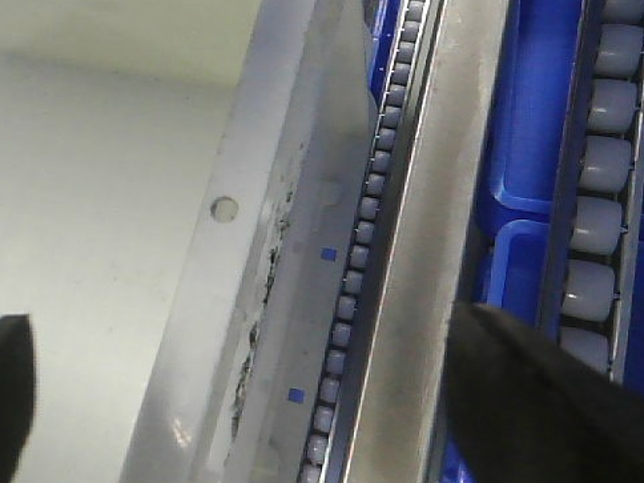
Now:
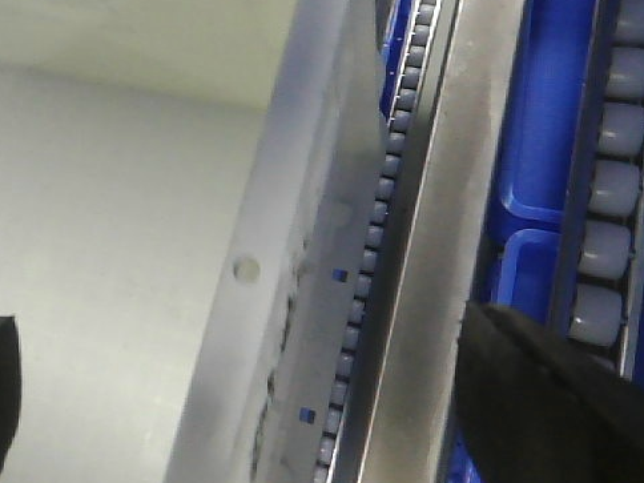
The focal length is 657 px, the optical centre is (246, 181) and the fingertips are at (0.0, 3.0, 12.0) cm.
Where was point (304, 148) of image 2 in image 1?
[283, 87]
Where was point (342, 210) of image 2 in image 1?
[330, 190]
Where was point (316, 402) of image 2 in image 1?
[304, 382]
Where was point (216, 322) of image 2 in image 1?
[192, 260]
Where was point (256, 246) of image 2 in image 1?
[234, 186]
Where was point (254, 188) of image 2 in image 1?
[231, 129]
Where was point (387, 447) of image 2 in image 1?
[377, 425]
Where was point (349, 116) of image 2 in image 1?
[333, 88]
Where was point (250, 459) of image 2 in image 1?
[231, 413]
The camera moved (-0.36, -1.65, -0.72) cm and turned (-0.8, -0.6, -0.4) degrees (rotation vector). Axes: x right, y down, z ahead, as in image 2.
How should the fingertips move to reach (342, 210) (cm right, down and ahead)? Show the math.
Same point in image 1: (330, 190)
Lens distortion: small
With the camera's turn undone = (330, 190) rotated by (0.8, 0.6, 0.4) degrees = (337, 181)
Shift in y = 181 − 210 = -29 px
Pixels from centre = 181 − 181 = 0 px
Depth = (focal length × move down − pixels from centre × move ahead) / shift = (657 × (-1.65) − 0 × (-0.72)) / (-29) = (-1084.05 − 0) / (-29) = -1084.05 / (-29) = 37.4 cm
Right of the camera = (x − centre x) × depth / focal length = (342 − 246) × 37.4 / 657 = 5.5 cm
Down from the camera = (y − centre y) × depth / focal length = (210 − 181) × 37.4 / 657 = 1.7 cm
Offset = (right, down, depth) − fingertips = (5.5, 1.7, 37.4) − (0.0, 3.0, 12.0) = (5.5, -1.3, 25.4) cm
Would the fingertips close on that exact spot? no
